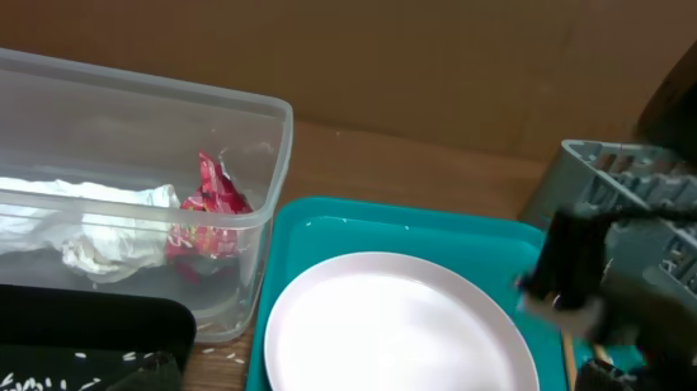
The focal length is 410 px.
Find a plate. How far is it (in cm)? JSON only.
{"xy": [401, 370], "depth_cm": 28.3}
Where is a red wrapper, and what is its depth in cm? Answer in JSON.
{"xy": [207, 241], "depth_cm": 22.4}
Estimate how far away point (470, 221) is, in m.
0.45
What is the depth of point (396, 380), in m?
0.28
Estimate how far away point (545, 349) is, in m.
0.33
